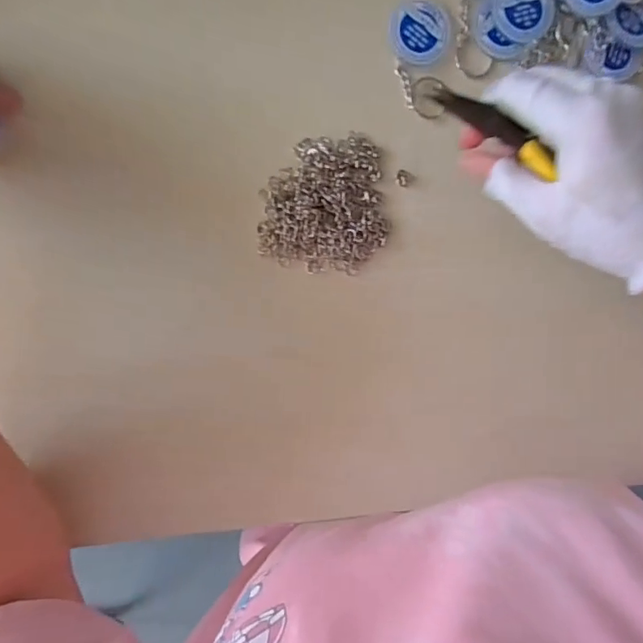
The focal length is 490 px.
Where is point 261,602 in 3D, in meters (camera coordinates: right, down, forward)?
(-0.029, 0.139, 0.232)

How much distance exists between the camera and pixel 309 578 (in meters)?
0.239

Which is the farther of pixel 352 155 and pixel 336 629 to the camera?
pixel 352 155

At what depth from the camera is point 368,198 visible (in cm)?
31.5

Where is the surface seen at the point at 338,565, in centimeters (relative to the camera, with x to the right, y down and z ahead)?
(1.0, 12.7, 24.2)

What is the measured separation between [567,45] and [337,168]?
16.2 cm

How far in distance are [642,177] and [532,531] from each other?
171 millimetres

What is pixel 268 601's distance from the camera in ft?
0.758

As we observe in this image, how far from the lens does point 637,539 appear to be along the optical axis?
0.197 m

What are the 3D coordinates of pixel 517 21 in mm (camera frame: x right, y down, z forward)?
(122, -180, 311)

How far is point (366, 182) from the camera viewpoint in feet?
1.034

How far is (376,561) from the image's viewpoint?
23.5cm

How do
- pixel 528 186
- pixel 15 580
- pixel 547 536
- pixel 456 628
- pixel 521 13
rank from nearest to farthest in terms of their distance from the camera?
pixel 456 628
pixel 547 536
pixel 528 186
pixel 15 580
pixel 521 13

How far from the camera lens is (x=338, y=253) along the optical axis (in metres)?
0.314

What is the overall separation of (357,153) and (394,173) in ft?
0.085

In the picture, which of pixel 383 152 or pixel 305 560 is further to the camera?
pixel 383 152

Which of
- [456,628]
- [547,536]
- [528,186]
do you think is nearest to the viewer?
[456,628]

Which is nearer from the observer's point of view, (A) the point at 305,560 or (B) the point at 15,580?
(A) the point at 305,560

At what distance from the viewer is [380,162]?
1.037 feet

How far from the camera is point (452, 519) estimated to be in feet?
0.801

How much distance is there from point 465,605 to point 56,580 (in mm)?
253

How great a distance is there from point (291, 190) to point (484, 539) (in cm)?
22.7

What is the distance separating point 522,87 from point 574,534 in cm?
21.4
